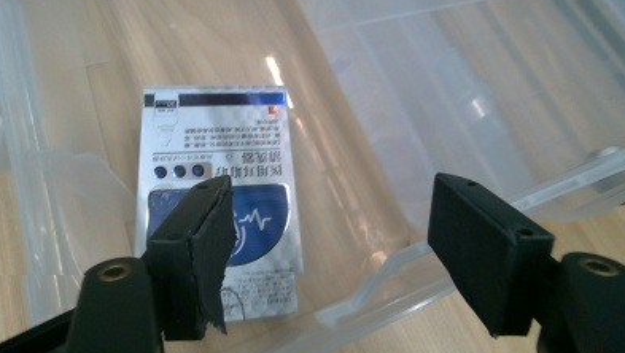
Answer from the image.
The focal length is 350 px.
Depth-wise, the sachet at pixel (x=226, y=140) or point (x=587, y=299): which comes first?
It looks like point (x=587, y=299) is nearer.

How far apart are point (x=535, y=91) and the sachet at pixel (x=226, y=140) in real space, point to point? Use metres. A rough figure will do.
roughly 0.27 metres

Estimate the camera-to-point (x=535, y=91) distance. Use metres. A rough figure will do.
Somewhere near 0.31 metres.

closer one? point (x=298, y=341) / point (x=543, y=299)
point (x=543, y=299)

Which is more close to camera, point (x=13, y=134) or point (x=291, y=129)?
The nearer one is point (x=13, y=134).

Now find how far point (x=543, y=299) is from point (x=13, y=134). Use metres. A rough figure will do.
My estimate is 0.17 metres.

